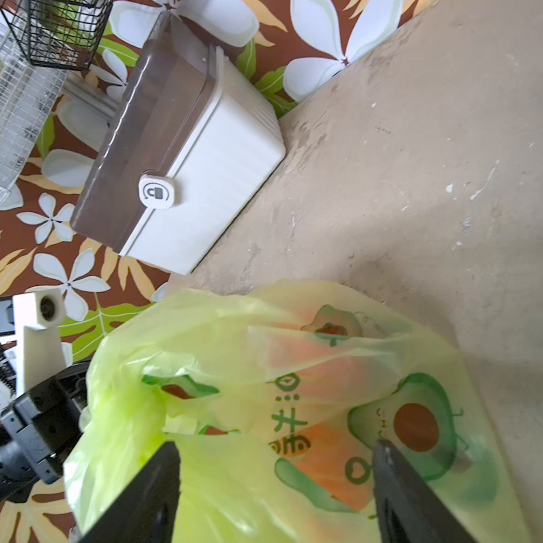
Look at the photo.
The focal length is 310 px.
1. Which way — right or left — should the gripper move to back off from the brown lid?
Right.
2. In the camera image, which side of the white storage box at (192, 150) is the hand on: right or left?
Right.
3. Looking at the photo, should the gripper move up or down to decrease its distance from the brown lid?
Up.
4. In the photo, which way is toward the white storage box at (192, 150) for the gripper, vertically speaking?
Up.
